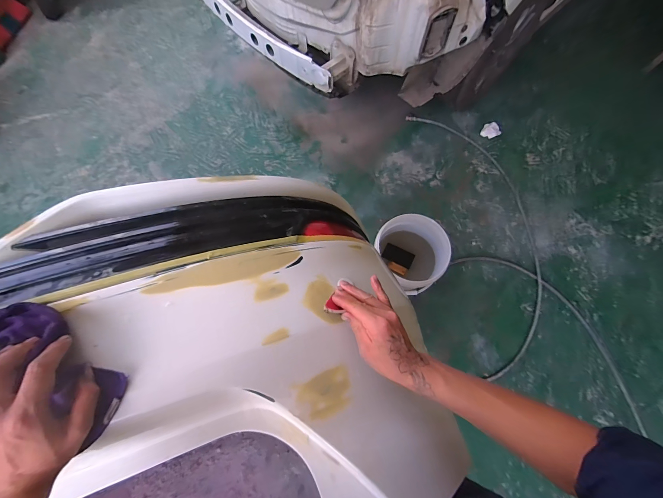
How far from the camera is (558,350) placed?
127.7cm

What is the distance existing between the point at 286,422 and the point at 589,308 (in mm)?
1525

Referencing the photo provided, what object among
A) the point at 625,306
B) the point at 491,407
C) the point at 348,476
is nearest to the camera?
the point at 491,407

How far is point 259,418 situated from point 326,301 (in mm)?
196

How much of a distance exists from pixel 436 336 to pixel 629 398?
0.79 metres

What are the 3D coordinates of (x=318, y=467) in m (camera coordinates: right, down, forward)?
(-0.018, 0.316, 0.414)

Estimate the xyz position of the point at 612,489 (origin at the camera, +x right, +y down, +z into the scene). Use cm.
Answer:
(24.7, 21.2, 25.2)

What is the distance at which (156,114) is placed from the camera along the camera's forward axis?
5.694 feet

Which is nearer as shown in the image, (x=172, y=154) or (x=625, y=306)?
(x=625, y=306)

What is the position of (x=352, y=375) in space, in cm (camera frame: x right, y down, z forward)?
(3.2, 19.4, 44.0)

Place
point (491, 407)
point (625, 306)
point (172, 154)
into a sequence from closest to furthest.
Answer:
point (491, 407), point (625, 306), point (172, 154)

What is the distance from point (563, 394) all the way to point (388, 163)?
1.35 metres

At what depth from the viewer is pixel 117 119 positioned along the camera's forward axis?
1720mm

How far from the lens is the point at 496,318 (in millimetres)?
1334

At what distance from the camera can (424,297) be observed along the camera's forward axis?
140.4 centimetres

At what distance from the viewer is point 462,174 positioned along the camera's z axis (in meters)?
1.57

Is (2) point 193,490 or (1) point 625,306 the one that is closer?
(2) point 193,490

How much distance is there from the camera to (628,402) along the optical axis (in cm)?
119.7

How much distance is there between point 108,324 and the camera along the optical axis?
1.167ft

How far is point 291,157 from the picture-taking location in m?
1.66

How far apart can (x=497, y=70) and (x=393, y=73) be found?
0.76 m

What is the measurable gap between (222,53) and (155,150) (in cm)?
80.6

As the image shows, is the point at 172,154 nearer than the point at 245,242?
No
